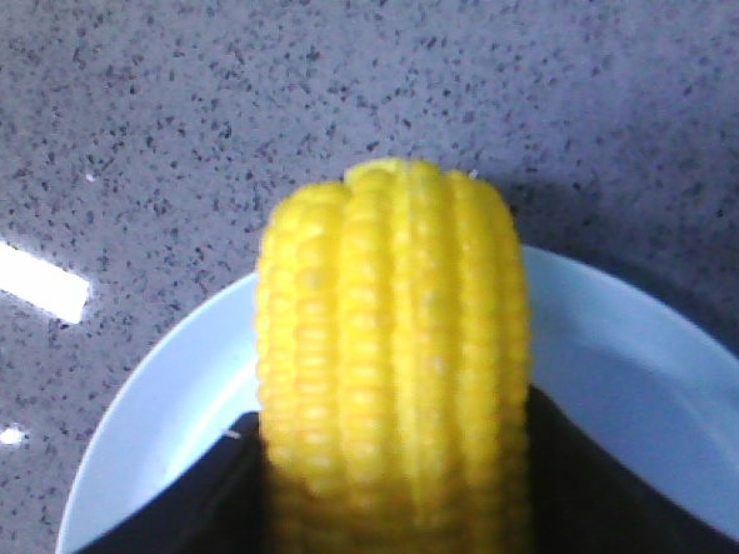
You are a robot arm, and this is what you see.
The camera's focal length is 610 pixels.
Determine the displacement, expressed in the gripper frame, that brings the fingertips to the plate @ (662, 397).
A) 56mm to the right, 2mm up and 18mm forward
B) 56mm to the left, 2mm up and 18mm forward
A
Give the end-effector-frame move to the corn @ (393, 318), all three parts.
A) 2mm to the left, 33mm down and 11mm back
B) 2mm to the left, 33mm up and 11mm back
B
